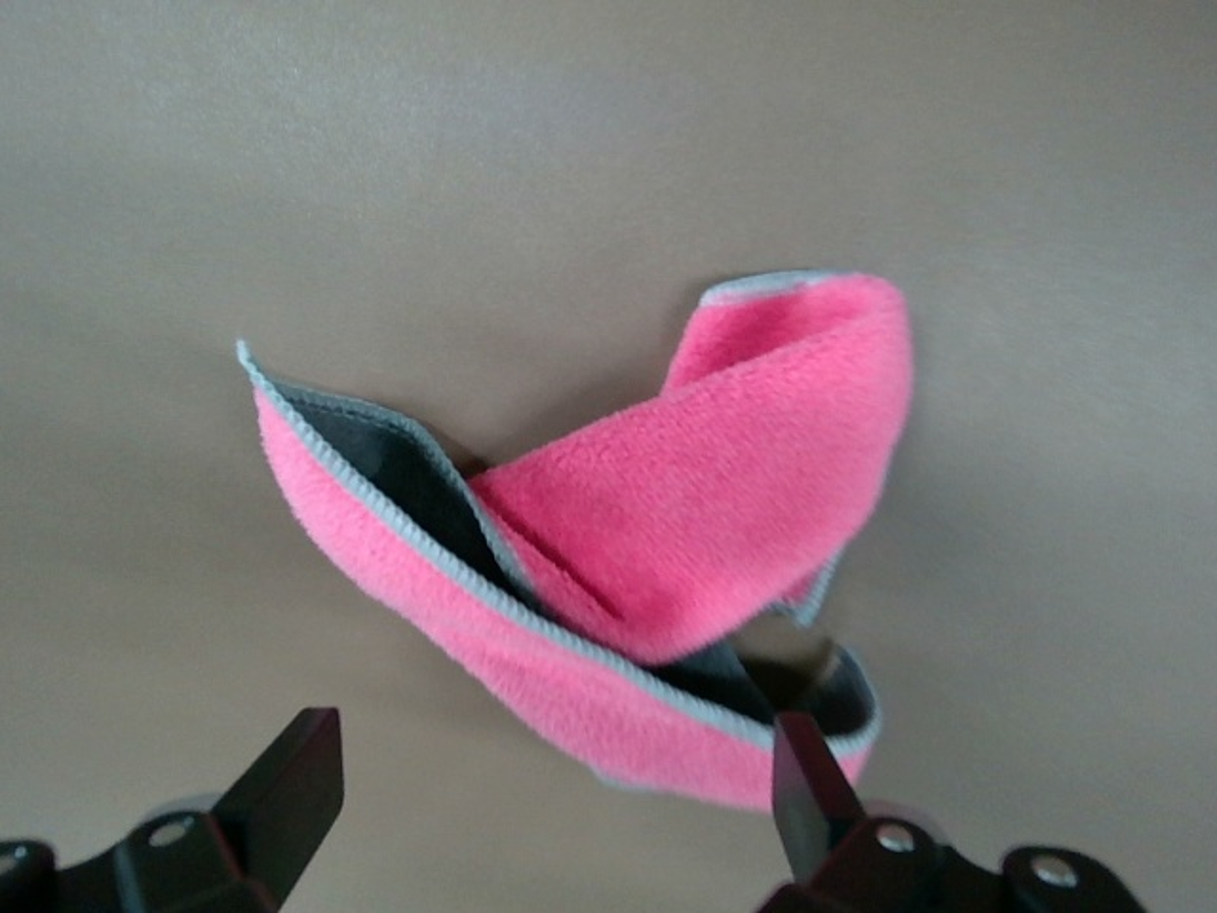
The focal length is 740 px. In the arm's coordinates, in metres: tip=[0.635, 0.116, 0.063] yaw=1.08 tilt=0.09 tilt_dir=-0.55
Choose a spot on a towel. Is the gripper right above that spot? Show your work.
Towel: pixel (590, 575)
Spot straight below the gripper: (569, 684)
Error right in the image: about 0.005 m
Error up in the image: about 0.023 m
Image right, in the arm's axes = (cos(yaw), sin(yaw)) = (cos(1.08), sin(1.08)) = (0.471, 0.882)
Image up, in the arm's axes = (-sin(yaw), cos(yaw)) = (-0.882, 0.471)
Move = error right * image right + error up * image up = 0.005 * (0.471, 0.882) + 0.023 * (-0.882, 0.471) = (-0.018, 0.015) m
New position = tip + move = (0.635, 0.116) + (-0.018, 0.015) = (0.617, 0.131) m
Length of the move = sqrt((-0.018)^2 + 0.015^2) = 0.023 m
Lined up (within 0.02 m)? 0.023 >= 0.02, so no
